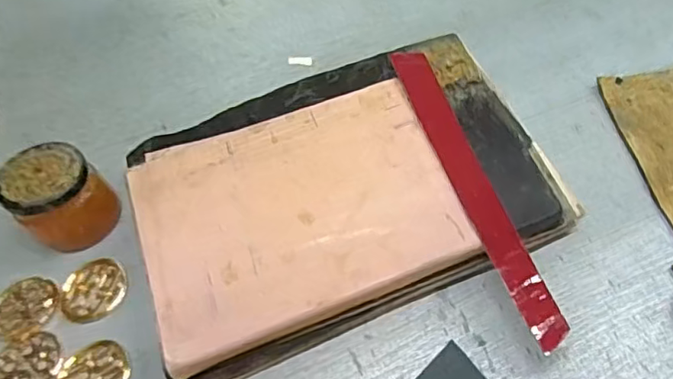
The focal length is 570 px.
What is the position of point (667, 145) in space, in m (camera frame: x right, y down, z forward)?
(0.277, -0.036, 0.442)

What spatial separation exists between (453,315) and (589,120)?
0.21 m

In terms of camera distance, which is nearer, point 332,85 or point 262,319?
point 262,319

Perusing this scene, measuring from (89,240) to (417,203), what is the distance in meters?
0.26

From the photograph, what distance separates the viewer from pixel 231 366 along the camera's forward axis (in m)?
0.40

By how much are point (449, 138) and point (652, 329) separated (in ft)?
0.65

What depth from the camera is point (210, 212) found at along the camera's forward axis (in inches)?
17.21

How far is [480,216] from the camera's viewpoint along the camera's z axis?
39.7 cm

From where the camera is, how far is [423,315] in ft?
1.36

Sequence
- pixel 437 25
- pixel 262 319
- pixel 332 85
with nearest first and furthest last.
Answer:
pixel 262 319 < pixel 332 85 < pixel 437 25

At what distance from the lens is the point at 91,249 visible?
0.49 m

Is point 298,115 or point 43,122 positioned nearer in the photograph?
point 298,115

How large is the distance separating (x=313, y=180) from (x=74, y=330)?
0.20 m

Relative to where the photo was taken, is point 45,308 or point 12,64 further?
point 12,64

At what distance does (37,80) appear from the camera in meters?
0.59

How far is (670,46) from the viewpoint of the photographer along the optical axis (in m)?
0.50

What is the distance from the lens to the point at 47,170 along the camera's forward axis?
0.45 m

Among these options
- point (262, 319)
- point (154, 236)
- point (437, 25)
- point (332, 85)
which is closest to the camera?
point (262, 319)

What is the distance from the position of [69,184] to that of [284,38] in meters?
0.24

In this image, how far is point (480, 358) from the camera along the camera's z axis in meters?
0.39

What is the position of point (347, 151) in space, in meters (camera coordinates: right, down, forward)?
(0.010, -0.030, 0.443)

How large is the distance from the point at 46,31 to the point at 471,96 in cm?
43.9

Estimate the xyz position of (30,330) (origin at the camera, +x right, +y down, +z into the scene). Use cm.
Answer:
(-21.2, 9.8, 46.2)
